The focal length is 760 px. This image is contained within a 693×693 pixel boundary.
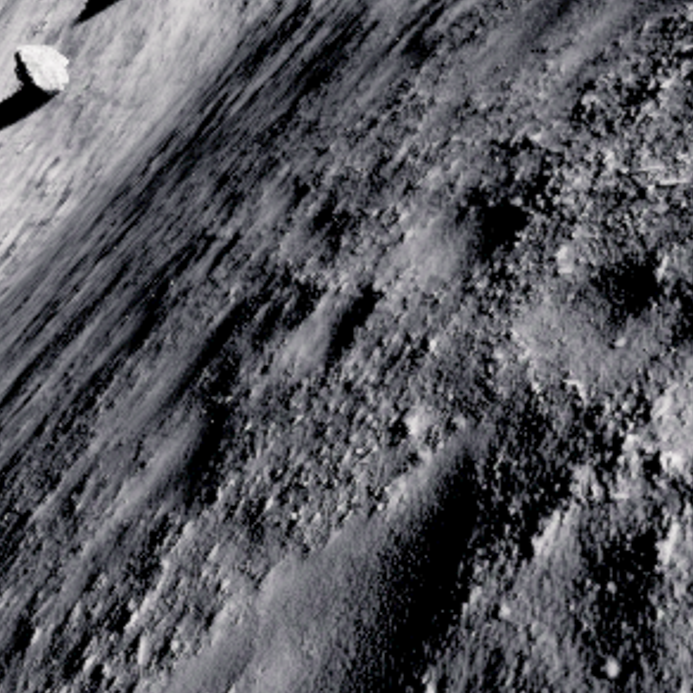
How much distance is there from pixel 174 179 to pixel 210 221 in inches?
253

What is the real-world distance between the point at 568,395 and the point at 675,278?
0.60m

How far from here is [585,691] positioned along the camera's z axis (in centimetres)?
172

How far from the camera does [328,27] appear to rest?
1652 centimetres

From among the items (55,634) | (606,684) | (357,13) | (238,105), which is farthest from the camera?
(238,105)

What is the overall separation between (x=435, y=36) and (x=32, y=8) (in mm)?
49017

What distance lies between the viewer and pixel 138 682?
3239 mm

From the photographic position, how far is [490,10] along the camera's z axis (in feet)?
26.7

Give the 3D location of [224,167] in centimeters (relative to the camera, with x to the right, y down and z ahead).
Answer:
(-174, -256, 1289)

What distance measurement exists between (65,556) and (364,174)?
389 centimetres

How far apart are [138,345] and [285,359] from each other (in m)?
3.59

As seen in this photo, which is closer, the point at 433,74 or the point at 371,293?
the point at 371,293

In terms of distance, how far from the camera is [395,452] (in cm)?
321

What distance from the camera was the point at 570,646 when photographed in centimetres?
185

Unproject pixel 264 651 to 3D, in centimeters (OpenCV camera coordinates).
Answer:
(-31, 116, 277)

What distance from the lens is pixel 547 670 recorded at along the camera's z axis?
184 centimetres

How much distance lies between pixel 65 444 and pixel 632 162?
5532 millimetres

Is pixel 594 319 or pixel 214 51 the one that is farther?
pixel 214 51

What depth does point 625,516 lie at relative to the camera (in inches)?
81.6

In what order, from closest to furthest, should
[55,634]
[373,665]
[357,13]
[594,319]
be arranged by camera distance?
[373,665], [594,319], [55,634], [357,13]

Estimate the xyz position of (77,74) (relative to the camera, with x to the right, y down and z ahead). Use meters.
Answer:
(-11.96, -11.84, 40.97)

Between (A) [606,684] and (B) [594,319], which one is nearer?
(A) [606,684]

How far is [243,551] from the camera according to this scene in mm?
3471
